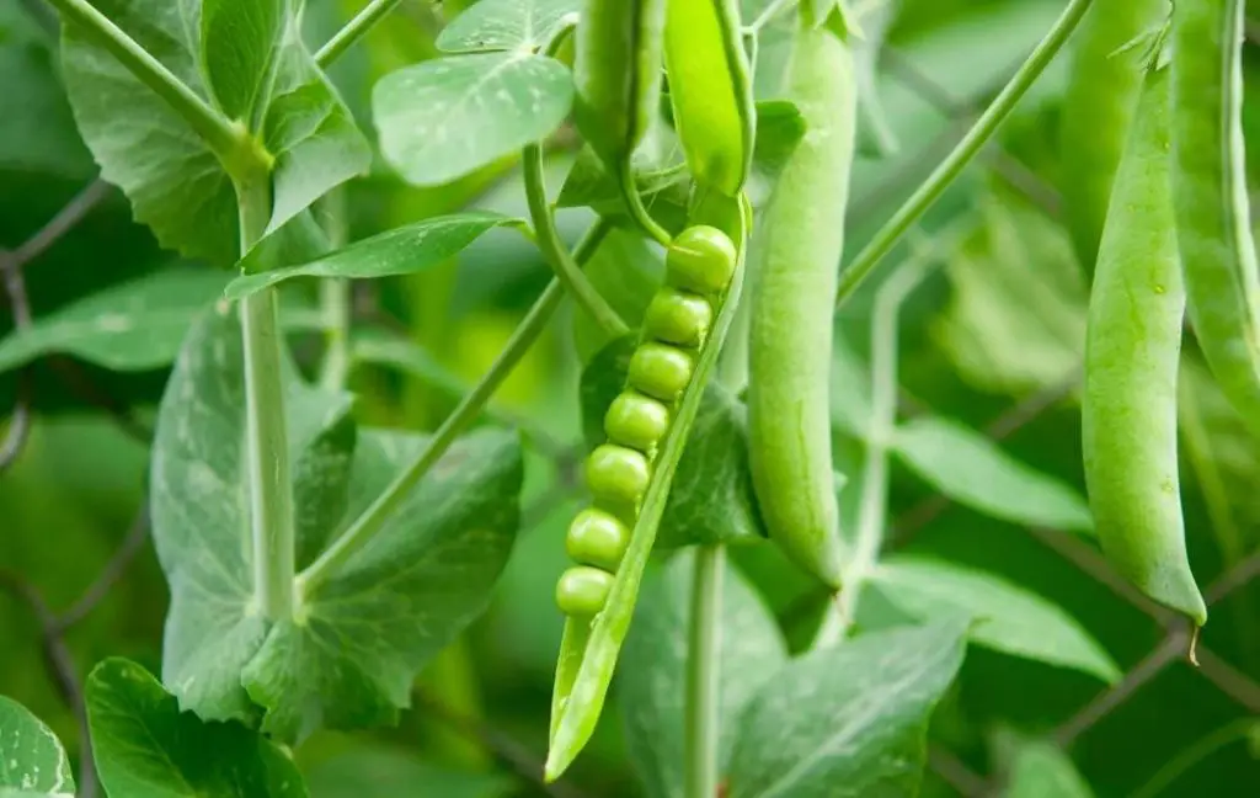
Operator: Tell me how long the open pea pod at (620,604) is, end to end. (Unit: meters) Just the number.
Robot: 0.082
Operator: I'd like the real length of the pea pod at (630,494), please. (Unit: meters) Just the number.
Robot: 0.081
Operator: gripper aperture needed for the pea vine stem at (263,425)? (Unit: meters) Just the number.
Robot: 0.005
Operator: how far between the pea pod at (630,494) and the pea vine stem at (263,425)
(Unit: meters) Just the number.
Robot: 0.069
